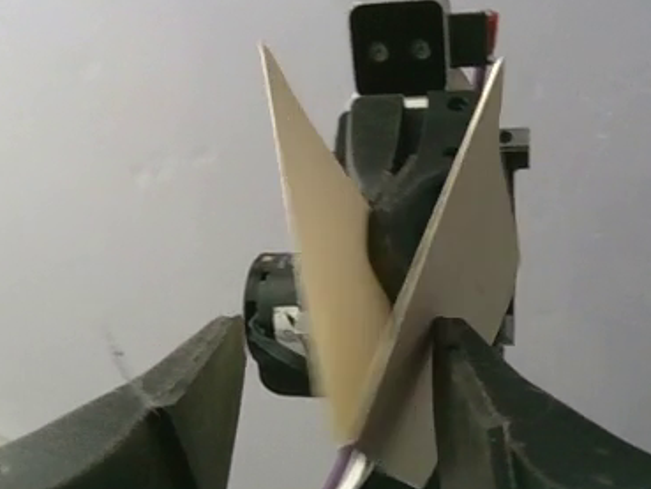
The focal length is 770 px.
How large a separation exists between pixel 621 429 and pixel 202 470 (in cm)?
70.3

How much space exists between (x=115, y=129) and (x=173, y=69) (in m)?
0.086

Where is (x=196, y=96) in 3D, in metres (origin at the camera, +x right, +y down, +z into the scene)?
(-0.120, -0.139, 0.727)

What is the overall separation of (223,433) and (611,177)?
606 mm

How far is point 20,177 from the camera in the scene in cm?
79.5

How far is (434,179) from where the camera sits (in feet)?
0.764

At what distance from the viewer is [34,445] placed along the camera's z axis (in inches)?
3.42

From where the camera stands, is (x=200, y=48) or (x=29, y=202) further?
(x=29, y=202)

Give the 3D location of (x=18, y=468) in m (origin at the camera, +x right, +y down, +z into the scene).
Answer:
(-0.030, 0.022, 0.078)

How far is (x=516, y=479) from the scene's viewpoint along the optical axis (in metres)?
0.067

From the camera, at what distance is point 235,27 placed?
27.54 inches

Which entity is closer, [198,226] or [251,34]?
[251,34]

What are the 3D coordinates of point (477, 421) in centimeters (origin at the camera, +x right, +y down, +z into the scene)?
(1.9, 2.2, 9.3)

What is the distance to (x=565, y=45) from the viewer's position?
0.636m

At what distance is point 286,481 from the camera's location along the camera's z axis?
81.1 centimetres

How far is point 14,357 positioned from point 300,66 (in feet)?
1.499

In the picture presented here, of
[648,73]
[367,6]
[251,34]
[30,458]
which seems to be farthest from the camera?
[251,34]

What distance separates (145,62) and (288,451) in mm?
413

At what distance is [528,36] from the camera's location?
64.1 centimetres

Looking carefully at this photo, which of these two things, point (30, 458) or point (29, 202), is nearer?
point (30, 458)

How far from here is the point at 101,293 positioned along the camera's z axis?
2.659 ft

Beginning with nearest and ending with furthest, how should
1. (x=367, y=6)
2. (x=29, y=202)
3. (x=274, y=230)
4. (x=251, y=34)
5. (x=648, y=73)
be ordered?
(x=367, y=6), (x=648, y=73), (x=251, y=34), (x=274, y=230), (x=29, y=202)
